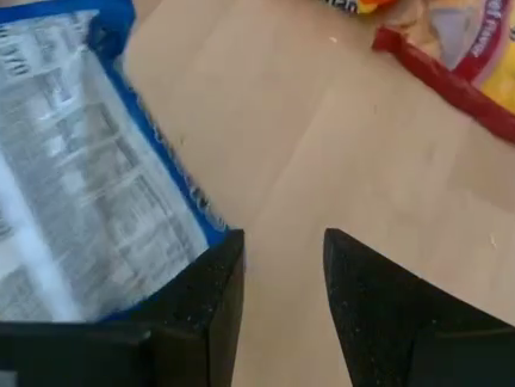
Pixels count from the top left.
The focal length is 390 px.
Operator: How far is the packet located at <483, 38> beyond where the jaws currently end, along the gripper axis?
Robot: 16.7 centimetres
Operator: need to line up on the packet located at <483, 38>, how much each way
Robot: 14.2 centimetres right / 5.4 centimetres up
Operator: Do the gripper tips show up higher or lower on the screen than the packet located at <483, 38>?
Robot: lower
